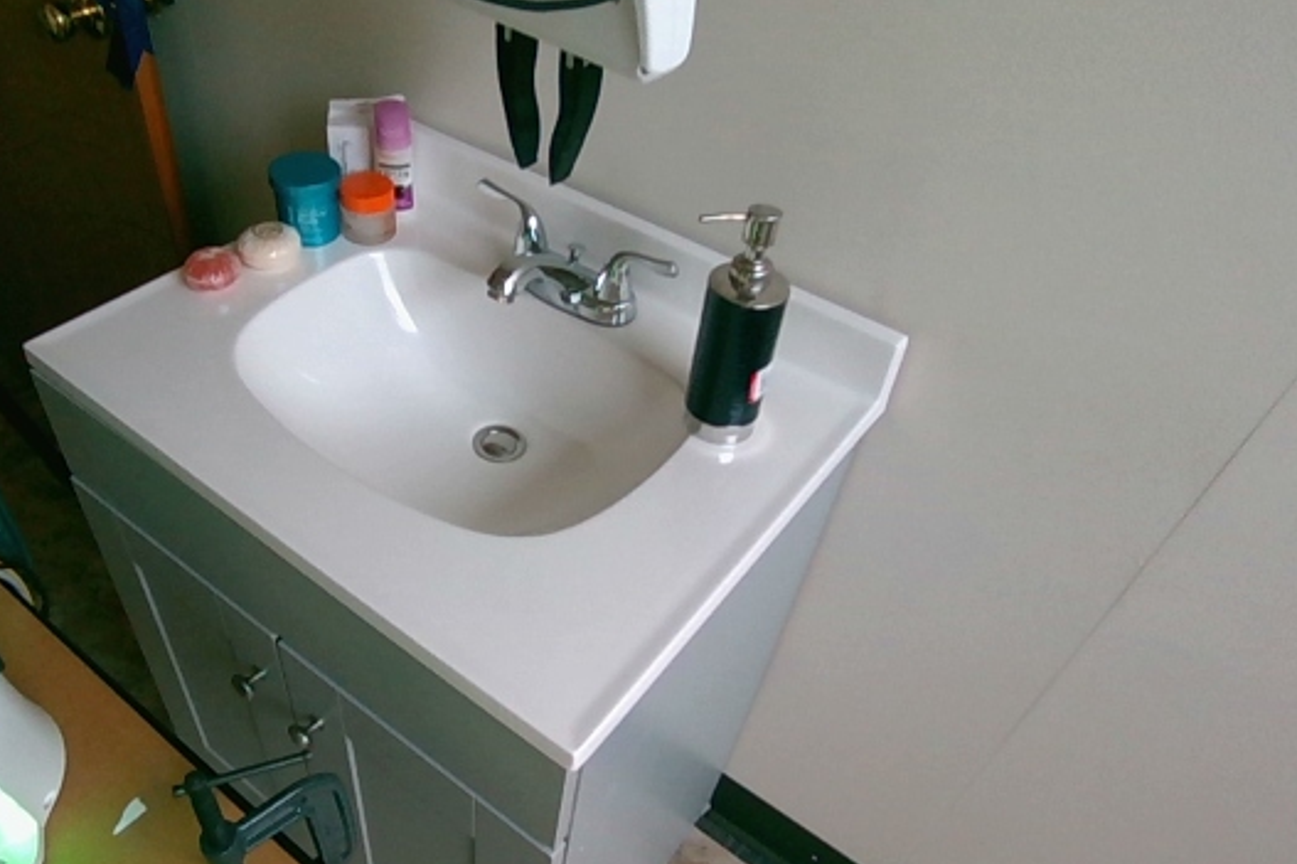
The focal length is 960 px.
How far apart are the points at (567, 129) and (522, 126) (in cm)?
4.4
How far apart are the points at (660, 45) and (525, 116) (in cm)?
14.1
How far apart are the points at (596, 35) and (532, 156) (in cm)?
13.1
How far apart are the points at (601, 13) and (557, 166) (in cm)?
11.6
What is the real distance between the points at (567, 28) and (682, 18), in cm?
7.4
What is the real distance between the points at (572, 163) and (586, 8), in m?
0.119
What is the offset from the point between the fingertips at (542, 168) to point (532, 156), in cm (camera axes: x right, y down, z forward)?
-0.7, -1.1, 0.6
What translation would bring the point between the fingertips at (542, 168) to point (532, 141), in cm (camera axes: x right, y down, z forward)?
-0.7, -1.8, -0.2
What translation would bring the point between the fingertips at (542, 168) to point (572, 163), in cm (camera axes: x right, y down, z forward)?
2.0, 0.2, -1.6
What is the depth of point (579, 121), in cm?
64.0
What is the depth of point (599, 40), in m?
0.568
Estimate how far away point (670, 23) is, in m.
0.540
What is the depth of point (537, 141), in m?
0.685
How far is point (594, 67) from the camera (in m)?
0.610
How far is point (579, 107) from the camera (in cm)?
62.9
